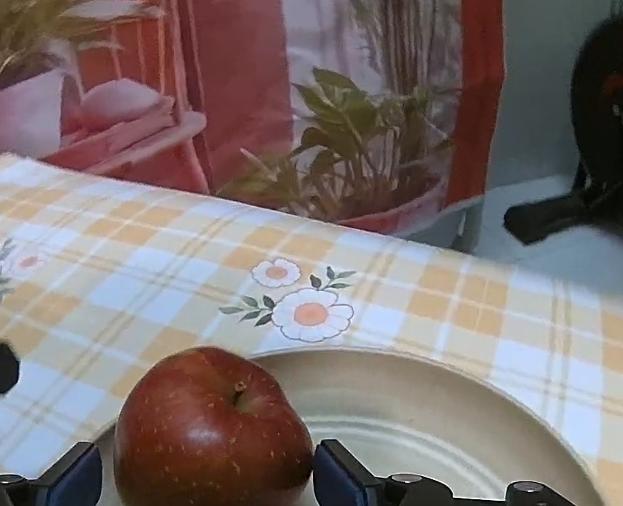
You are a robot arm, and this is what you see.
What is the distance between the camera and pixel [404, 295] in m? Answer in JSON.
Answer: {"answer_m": 0.291}
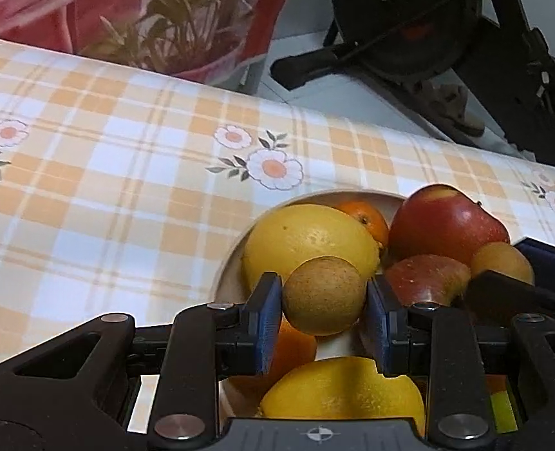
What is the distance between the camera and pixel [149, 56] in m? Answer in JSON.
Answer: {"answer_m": 0.708}
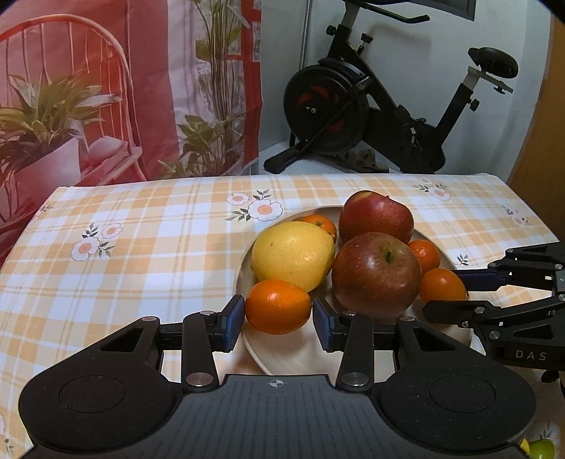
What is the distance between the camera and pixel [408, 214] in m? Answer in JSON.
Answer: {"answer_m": 0.209}
